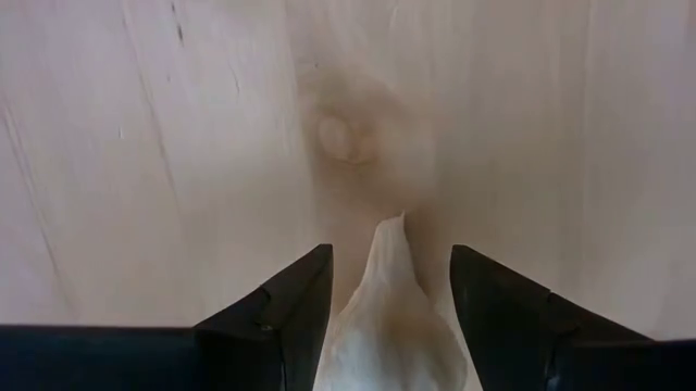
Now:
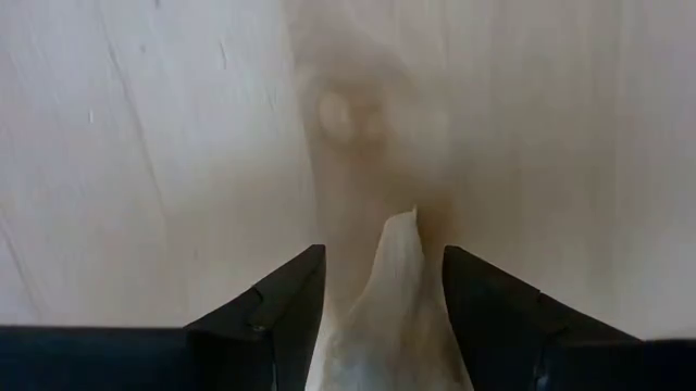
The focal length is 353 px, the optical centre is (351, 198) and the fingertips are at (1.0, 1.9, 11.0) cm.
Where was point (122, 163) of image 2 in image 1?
[146, 175]
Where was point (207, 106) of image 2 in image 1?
[221, 127]
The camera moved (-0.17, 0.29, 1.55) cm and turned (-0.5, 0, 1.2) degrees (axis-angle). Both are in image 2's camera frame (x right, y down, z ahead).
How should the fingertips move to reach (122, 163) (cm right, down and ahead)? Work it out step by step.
In image 1: (146, 175)
Lens distortion: small
Corrected for the turn = (146, 175) rotated by (0.5, 0, -1.2) degrees = (145, 176)
Shift in x = 145 - 122 = 23 px
Pixels from centre = 145 - 351 = -206 px
Depth = (focal length * move right - pixels from centre * move ahead) / shift = (353 * (-0.17) - (-206) * 1.55) / 23 = (-60.01 - (-319.3)) / 23 = 259.29 / 23 = 11.3 cm
Right of the camera = (x - centre x) * depth / focal length = (122 - 351) * 11.3 / 353 = -7.3 cm
Down from the camera = (y - centre y) * depth / focal length = (163 - 198) * 11.3 / 353 = -1.1 cm
From the fingertips = (right, down, depth) - fingertips = (-7.3, -1.1, 11.3) - (1.0, 1.9, 11.0) = (-8.3, -3.0, 0.3) cm
Between the fingers? no
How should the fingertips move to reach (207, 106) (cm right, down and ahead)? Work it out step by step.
In image 1: (221, 127)
Lens distortion: small
Corrected for the turn = (221, 127) rotated by (0.5, 0, -1.2) degrees = (219, 127)
Shift in y = 127 - 106 = 21 px
Pixels from centre = 127 - 198 = -71 px
Depth = (focal length * move down - pixels from centre * move ahead) / shift = (353 * 0.29 - (-71) * 1.55) / 21 = (102.37 - (-110.05)) / 21 = 212.42 / 21 = 10.1 cm
Right of the camera = (x - centre x) * depth / focal length = (207 - 351) * 10.1 / 353 = -4.1 cm
Down from the camera = (y - centre y) * depth / focal length = (106 - 198) * 10.1 / 353 = -2.6 cm
From the fingertips = (right, down, depth) - fingertips = (-4.1, -2.6, 10.1) - (1.0, 1.9, 11.0) = (-5.1, -4.5, -0.9) cm
Between the fingers? no
